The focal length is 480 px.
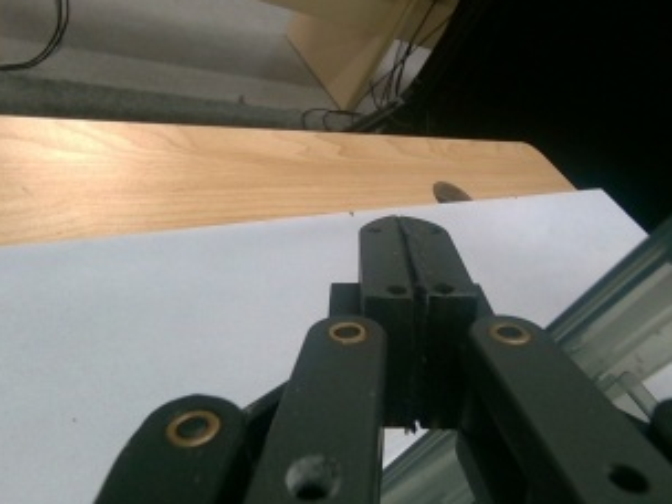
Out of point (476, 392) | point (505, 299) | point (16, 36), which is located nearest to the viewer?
point (476, 392)

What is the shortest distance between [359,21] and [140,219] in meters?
1.56

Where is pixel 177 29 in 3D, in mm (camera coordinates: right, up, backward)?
(-578, 814, -1767)

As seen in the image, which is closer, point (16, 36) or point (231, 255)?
point (231, 255)

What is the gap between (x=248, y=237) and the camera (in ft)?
0.79

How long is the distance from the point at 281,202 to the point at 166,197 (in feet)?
0.23

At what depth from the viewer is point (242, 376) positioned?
0.19m

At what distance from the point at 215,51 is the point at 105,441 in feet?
6.08

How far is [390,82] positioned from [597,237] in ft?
5.10

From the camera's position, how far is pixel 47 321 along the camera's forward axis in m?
0.17

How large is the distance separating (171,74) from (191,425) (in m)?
1.70

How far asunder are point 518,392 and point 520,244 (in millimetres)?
333

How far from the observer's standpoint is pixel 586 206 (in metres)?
0.48

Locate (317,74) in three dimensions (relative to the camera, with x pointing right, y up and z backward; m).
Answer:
(-0.078, 0.753, -2.031)

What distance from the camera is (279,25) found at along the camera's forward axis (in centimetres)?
218.5

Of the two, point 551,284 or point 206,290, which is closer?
point 206,290

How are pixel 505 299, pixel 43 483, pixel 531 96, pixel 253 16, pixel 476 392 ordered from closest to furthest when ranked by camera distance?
pixel 476 392 < pixel 43 483 < pixel 505 299 < pixel 531 96 < pixel 253 16

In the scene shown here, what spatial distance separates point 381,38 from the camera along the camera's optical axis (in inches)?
67.20

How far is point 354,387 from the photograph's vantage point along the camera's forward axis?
0.06m

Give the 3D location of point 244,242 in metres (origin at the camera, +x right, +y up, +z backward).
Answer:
(-0.045, 0.005, -0.236)

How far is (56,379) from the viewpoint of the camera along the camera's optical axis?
158 mm

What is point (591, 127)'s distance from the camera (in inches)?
41.96

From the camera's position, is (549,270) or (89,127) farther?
(549,270)
